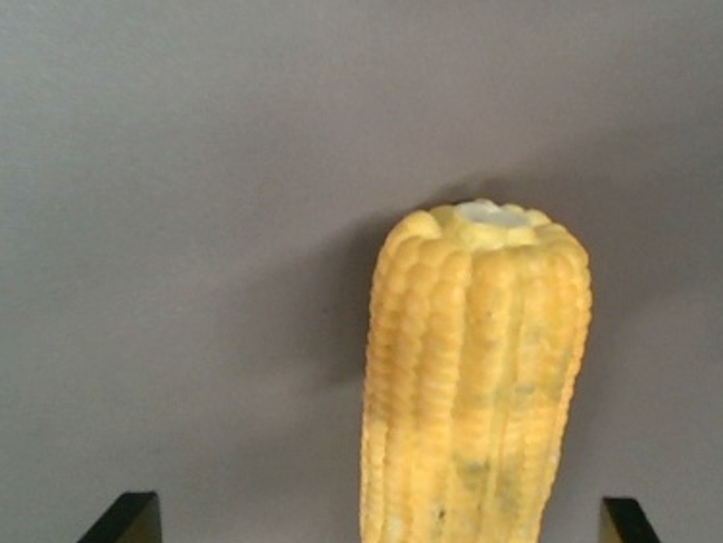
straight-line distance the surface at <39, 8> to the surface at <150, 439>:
12.2 cm.
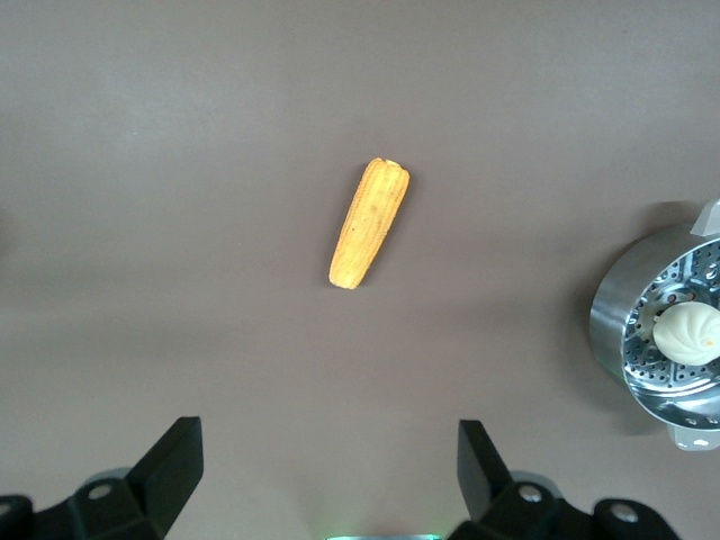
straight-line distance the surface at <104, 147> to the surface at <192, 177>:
10.8 cm.
